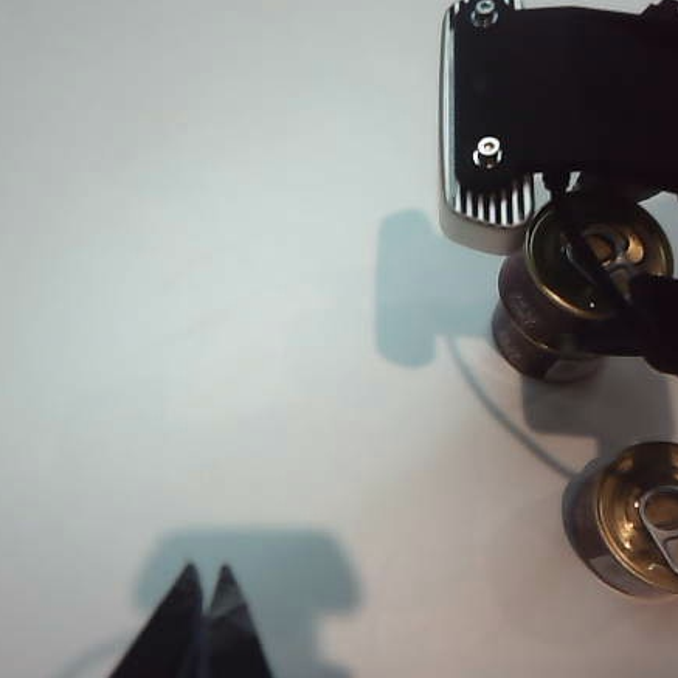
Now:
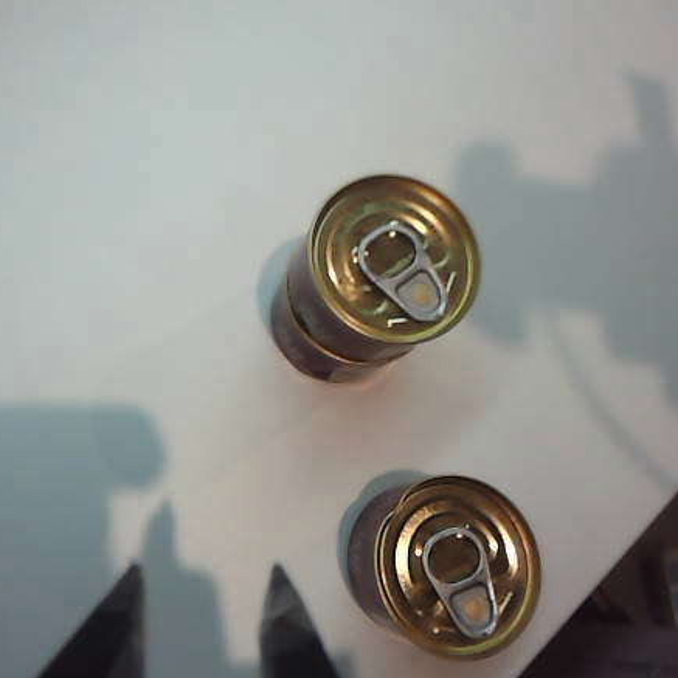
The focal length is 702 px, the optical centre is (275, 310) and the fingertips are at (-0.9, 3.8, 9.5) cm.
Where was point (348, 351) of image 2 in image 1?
[559, 338]
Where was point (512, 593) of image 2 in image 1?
out of view
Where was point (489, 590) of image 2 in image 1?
out of view
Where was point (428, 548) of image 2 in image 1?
[644, 501]
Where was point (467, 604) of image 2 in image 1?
out of view
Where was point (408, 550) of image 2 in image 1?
[626, 505]
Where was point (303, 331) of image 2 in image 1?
[517, 325]
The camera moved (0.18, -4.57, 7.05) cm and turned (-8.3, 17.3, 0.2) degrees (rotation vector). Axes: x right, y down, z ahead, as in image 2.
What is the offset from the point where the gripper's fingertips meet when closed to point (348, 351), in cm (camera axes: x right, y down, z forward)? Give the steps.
Same point in image 1: (559, 338)
Lens distortion: small
With the camera's turn undone = (559, 338) rotated by (8.3, -17.3, -0.2) degrees = (333, 236)
Disparity in y = 236 - 351 = -115 px
Pixels from centre = 236 - 310 = -74 px
Depth = (focal length · move down - pixels from centre · move ahead) / disparity = (702 · (-4.57) - (-74) · 7.05) / (-115) = (-3208.14 - (-521.7)) / (-115) = -2686.44 / (-115) = 23.4 cm
Right of the camera = (x - centre x) · depth / focal length = (348 - 275) · 23.4 / 702 = 2.4 cm
Down from the camera = (y - centre y) · depth / focal length = (351 - 310) · 23.4 / 702 = 1.4 cm
Offset = (right, down, depth) - fingertips = (2.4, 1.4, 23.4) - (-0.9, 3.8, 9.5) = (3.3, -2.4, 13.9) cm
If I closed now, would that point be between the fingertips? no
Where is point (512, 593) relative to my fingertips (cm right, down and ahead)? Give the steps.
Same point in image 1: out of view, so can't triangulate
Depth ≈ 22.0 cm
Right of the camera = (x - centre x) · depth / focal length = (512 - 275) · 22.0 / 702 = 7.4 cm
Down from the camera = (y - centre y) · depth / focal length = (593 - 310) · 22.0 / 702 = 8.9 cm
Offset = (right, down, depth) - fingertips = (7.4, 8.9, 22.0) - (-0.9, 3.8, 9.5) = (8.3, 5.1, 12.5) cm
If I closed now, would that point be between the fingertips? no
